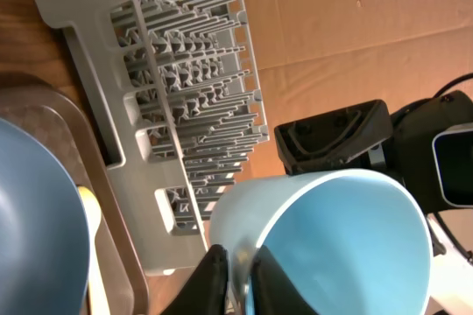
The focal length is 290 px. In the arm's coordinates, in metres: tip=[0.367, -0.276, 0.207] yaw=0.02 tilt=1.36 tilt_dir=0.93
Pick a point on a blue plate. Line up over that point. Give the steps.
Blue plate: pixel (21, 236)
Going straight down, the gripper lands at: (232, 258)
Error right in the picture ~ 0.067 m, ignoring height (the point only appears left of the landing spot because of the viewpoint)
Error up in the picture ~ 0.025 m
Picture right, in the arm's axes = (cos(yaw), sin(yaw)) = (cos(0.02), sin(0.02)) = (1.000, 0.020)
Picture up, in the arm's axes = (-sin(yaw), cos(yaw)) = (-0.020, 1.000)
Move = error right * picture right + error up * picture up = 0.067 * (1.000, 0.020) + 0.025 * (-0.020, 1.000) = (0.067, 0.026) m
New position = tip + move = (0.367, -0.276) + (0.067, 0.026) = (0.434, -0.250) m
Length of the move = sqrt(0.067**2 + 0.026**2) = 0.072 m
Lined up already (within 0.02 m)? 0.072 >= 0.02, so no
